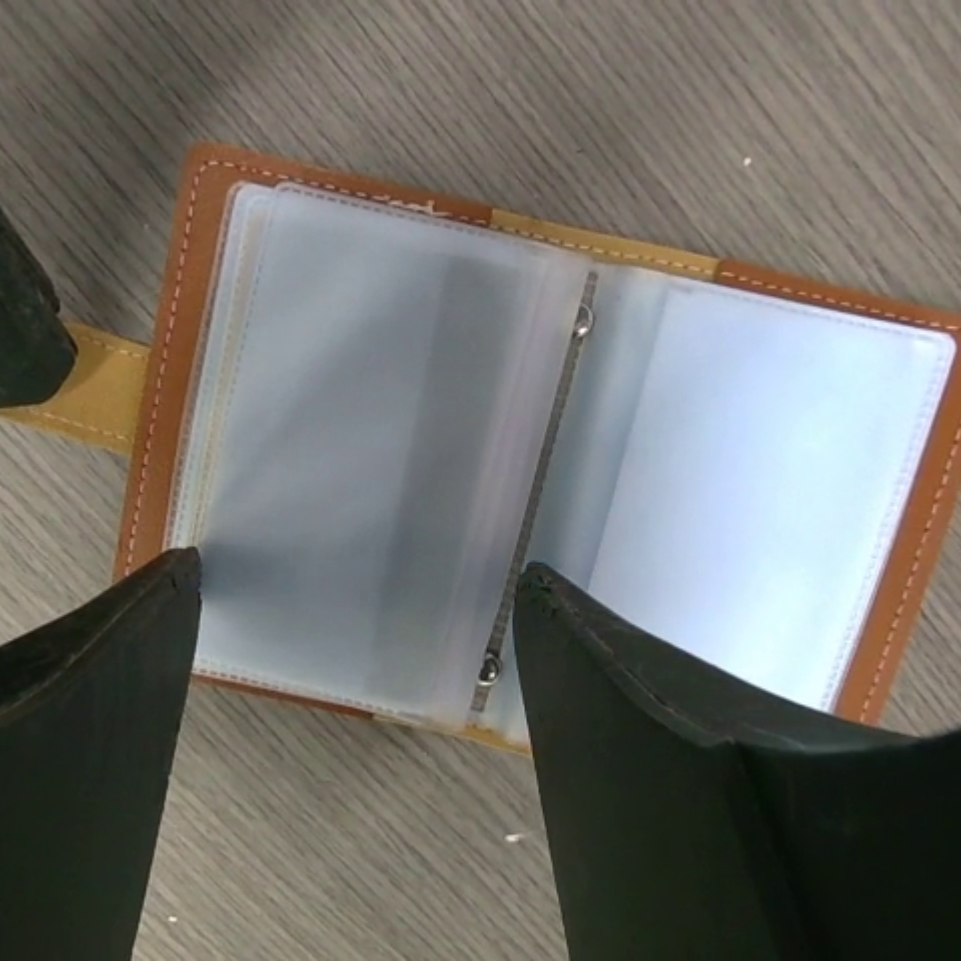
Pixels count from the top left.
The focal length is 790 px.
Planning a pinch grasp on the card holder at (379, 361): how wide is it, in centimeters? The card holder at (379, 361) is roughly 6.8 centimeters across.
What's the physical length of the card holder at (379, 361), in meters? Judging from the image, the card holder at (379, 361) is about 0.098 meters long.
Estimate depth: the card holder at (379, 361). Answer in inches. The card holder at (379, 361) lies at roughly 5.9 inches from the camera.
